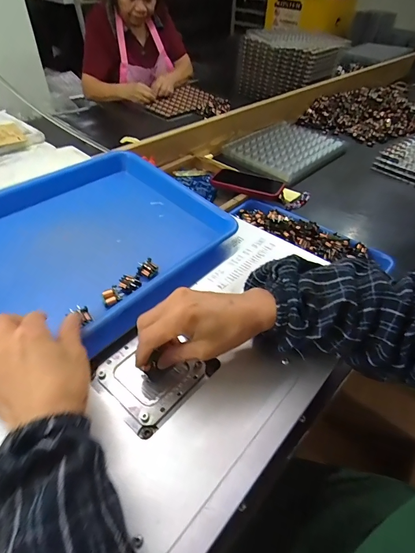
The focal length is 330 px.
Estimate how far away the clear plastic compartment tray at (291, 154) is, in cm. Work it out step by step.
Endpoints: (221, 158), (346, 145)
True span: about 38.3 cm
Apparent span = sqrt((346 - 221)^2 + (158 - 145)^2) = 126 px
Depth = focal length * true span / apparent span = 330 * 38.3 / 126 = 100.3 cm
